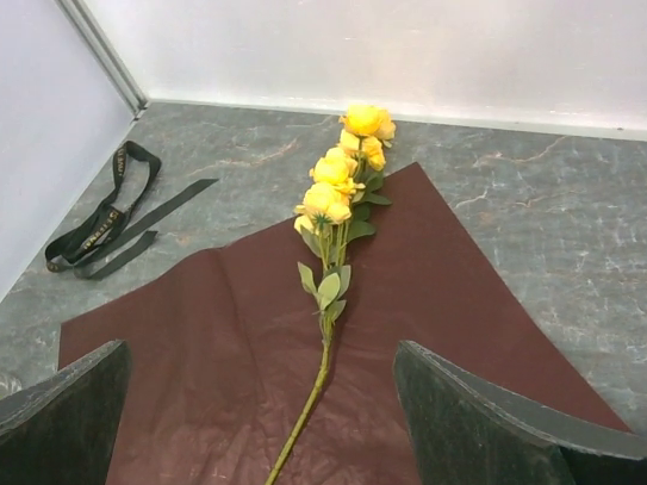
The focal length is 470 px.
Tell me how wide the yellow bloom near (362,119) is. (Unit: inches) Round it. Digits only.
2
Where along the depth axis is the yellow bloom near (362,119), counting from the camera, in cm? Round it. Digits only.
56
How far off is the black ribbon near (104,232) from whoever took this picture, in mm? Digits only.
710
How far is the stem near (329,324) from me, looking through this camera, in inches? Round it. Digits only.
19
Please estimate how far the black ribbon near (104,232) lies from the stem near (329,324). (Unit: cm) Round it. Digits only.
40
